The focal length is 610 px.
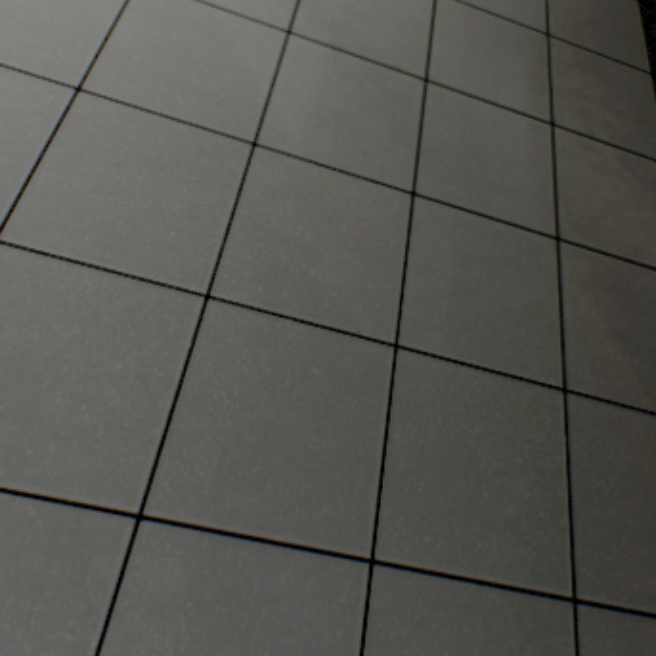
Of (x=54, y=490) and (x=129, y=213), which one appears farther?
(x=129, y=213)

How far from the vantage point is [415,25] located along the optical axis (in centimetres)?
211

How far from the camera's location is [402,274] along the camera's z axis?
1.71 m

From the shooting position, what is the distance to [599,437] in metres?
1.70

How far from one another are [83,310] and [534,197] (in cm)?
140

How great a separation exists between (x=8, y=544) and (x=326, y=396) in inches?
27.2

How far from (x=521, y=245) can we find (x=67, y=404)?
4.32ft

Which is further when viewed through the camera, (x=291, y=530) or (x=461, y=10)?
(x=461, y=10)

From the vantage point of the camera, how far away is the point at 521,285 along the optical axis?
181 centimetres

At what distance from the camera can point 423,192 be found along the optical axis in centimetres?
184

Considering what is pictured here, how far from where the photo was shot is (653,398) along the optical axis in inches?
70.4

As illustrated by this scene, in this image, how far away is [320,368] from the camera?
61.1 inches

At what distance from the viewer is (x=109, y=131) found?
5.33ft

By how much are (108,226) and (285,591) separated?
93cm

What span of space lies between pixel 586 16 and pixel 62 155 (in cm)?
220

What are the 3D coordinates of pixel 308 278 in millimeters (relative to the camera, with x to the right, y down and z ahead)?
(-47, -142, 1630)

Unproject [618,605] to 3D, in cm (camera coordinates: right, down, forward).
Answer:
(69, 64, 155)

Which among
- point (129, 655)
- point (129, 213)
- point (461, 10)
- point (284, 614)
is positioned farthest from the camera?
point (461, 10)

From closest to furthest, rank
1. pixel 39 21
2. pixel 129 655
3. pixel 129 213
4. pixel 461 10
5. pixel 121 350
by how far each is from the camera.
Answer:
pixel 129 655, pixel 121 350, pixel 129 213, pixel 39 21, pixel 461 10

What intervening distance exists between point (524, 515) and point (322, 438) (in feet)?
1.75

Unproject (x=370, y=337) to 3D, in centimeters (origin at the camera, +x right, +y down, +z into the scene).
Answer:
(11, 1, 162)

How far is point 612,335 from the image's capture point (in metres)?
1.83

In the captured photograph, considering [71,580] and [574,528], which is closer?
[71,580]
